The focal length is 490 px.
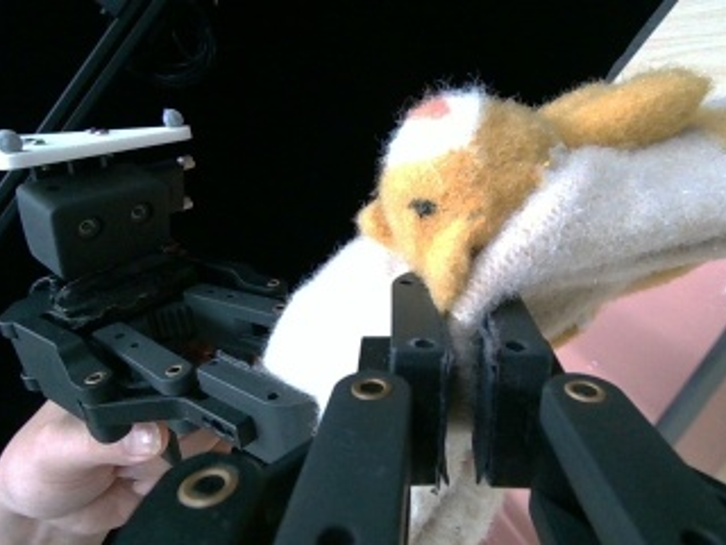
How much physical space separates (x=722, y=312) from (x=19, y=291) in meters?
1.039

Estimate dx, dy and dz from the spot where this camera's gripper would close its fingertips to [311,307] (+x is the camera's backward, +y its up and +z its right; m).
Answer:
(-0.014, -0.002, -0.030)

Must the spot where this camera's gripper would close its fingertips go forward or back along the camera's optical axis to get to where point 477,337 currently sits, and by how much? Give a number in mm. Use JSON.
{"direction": "back", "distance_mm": 22}

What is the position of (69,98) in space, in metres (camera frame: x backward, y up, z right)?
(-0.749, 0.254, -0.427)

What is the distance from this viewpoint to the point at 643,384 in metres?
0.277

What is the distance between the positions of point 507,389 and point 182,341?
0.525ft

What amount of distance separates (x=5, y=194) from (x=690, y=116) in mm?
956

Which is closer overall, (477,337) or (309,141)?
(477,337)

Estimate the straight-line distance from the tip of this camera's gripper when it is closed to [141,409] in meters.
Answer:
0.092

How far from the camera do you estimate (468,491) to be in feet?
0.277

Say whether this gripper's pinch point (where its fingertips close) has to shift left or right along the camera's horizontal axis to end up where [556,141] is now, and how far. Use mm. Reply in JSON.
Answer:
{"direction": "right", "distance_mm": 20}

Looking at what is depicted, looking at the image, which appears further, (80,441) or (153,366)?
(80,441)

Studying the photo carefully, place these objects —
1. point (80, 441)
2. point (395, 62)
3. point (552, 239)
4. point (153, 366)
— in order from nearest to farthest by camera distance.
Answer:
point (552, 239)
point (153, 366)
point (80, 441)
point (395, 62)

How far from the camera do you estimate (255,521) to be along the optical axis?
2.01 inches

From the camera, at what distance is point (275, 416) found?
13.4 centimetres

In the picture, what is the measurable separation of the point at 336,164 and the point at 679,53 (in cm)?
64.0

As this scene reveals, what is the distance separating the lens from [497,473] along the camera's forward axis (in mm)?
76

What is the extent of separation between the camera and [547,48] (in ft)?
2.960

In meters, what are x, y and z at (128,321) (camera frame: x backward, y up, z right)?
(-0.184, -0.018, -0.084)

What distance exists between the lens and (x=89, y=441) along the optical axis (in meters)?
0.178

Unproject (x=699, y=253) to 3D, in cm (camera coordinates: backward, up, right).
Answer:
(-8.5, 0.4, 6.2)

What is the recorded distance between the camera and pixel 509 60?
0.912 meters

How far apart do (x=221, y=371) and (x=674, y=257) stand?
0.119 m

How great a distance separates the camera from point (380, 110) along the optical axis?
0.914 meters

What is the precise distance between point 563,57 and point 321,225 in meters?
0.568

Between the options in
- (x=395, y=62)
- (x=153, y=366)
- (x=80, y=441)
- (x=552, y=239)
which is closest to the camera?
(x=552, y=239)
